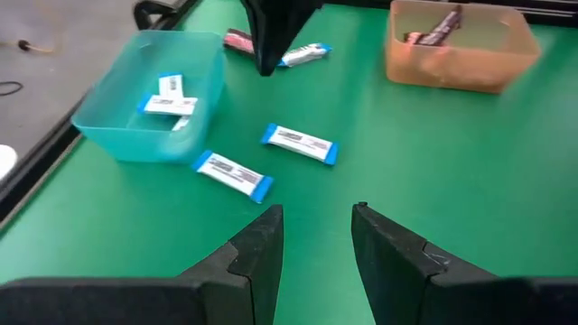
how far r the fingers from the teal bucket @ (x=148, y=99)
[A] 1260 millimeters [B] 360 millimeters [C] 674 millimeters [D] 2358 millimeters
B
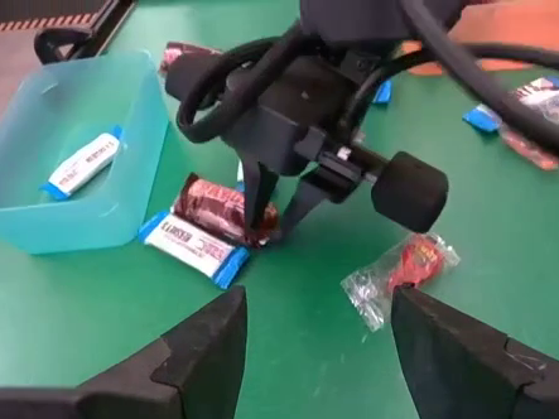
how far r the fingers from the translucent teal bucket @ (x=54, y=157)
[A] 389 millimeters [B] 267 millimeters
A
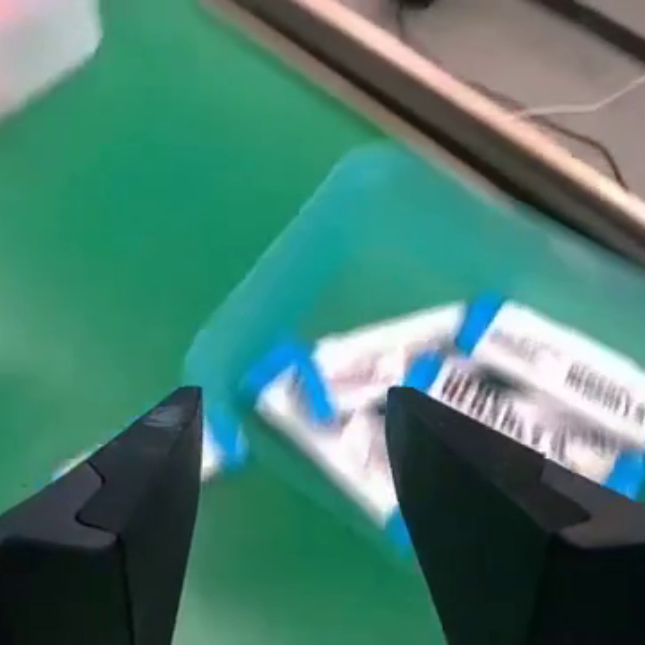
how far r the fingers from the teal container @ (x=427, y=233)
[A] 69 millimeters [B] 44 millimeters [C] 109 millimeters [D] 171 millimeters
D
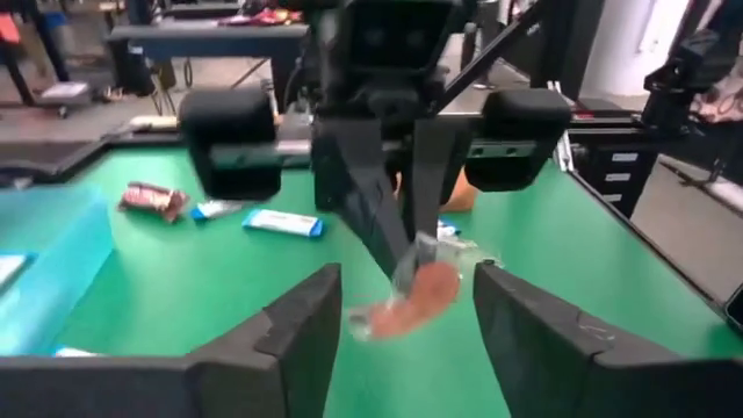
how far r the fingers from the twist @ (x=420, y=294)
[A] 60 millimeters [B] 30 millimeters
B
